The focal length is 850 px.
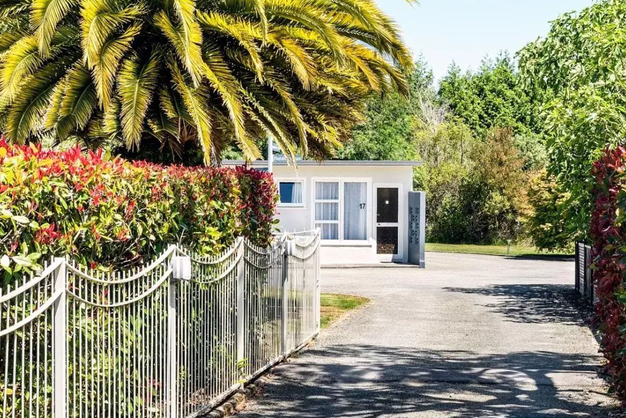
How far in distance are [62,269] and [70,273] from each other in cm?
27

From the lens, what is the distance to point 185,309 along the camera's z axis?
7044mm

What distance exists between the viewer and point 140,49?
1096cm

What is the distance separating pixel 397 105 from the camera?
158 ft

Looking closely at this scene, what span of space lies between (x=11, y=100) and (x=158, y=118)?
1721mm

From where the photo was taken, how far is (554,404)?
8220mm

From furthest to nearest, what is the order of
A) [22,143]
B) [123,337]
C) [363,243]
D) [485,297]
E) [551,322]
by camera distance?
[363,243] → [485,297] → [551,322] → [22,143] → [123,337]

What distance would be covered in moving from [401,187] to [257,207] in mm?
17655

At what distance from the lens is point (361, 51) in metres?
12.1

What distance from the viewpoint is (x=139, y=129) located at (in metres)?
9.77

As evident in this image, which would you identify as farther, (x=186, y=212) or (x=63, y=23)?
(x=63, y=23)

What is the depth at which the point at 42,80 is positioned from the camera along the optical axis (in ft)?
34.4

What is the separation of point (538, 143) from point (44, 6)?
41.4 m

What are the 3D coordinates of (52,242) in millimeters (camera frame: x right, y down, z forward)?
(-1556, 203, 5081)

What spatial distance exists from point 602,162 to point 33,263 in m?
5.20

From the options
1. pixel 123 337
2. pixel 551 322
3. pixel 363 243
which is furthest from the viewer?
pixel 363 243

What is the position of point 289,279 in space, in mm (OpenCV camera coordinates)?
(-296, 867, 10532)

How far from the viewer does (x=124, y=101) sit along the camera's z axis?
987cm

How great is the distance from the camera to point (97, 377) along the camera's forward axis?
516cm

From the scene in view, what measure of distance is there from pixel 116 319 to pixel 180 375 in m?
1.45

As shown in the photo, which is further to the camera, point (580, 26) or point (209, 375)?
point (580, 26)

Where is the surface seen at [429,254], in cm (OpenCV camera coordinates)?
(477, 184, 3480)

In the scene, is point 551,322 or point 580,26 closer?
point 551,322
